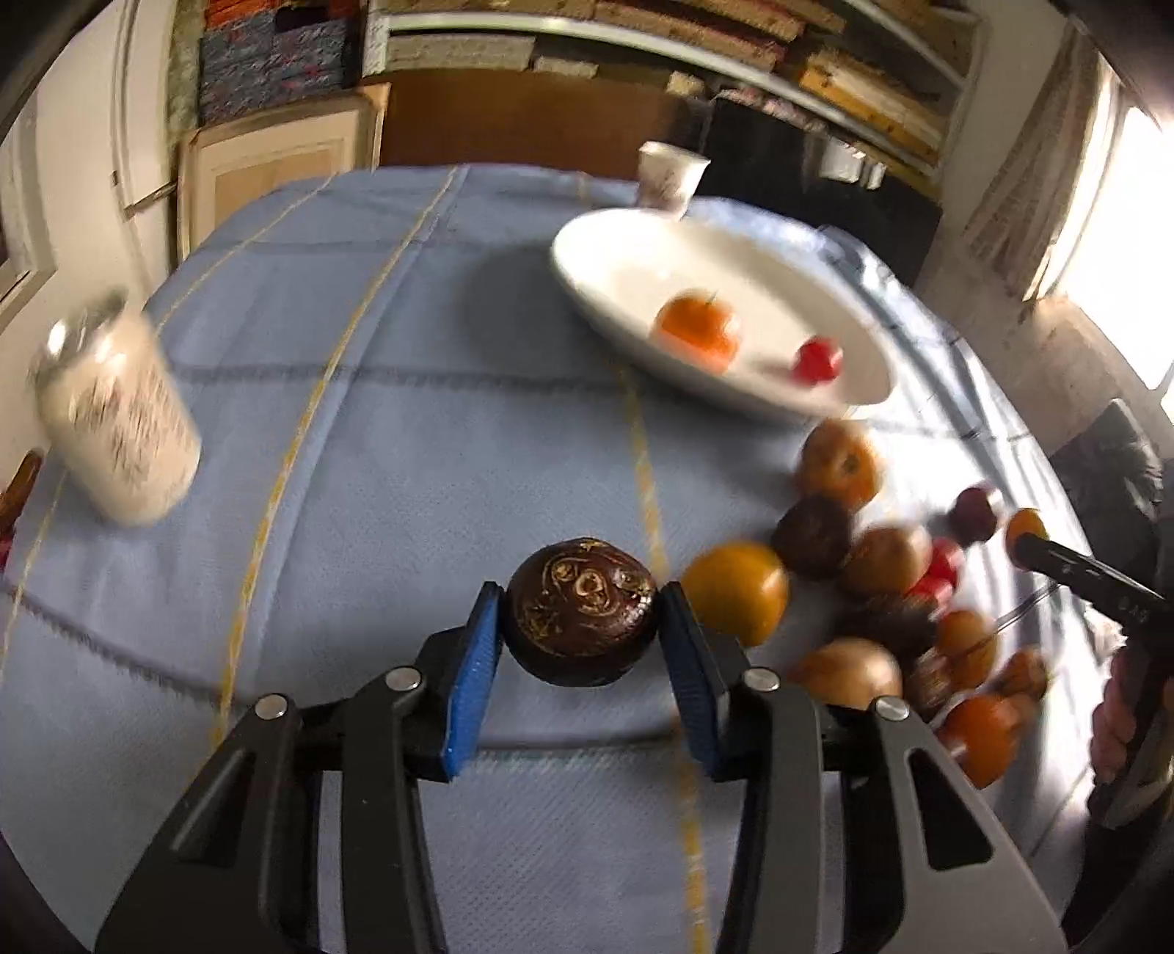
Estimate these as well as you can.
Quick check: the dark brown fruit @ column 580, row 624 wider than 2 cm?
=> Yes
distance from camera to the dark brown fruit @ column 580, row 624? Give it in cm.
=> 10.3
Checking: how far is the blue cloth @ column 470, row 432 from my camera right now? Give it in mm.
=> 194
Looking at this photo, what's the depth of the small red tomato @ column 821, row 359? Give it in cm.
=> 24.8
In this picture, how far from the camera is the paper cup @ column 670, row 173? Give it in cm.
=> 37.8
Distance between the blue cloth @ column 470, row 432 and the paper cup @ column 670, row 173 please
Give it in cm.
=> 37.5
